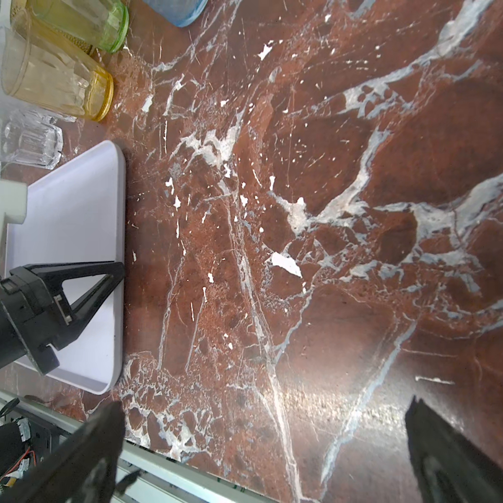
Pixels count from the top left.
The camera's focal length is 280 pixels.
how far do the fingers have to go forward to get to the tall blue-grey tumbler
A: 278 mm
B: 557 mm
C: 1116 mm
-> A
How much lateral travel brings the tool tip in line with the tall blue-grey tumbler?
A: left: 70 mm
B: right: 70 mm
-> A
Hand frame: the tall blue-grey tumbler's up/down offset from the tool axis?
A: up: 154 mm
B: down: 154 mm
-> A
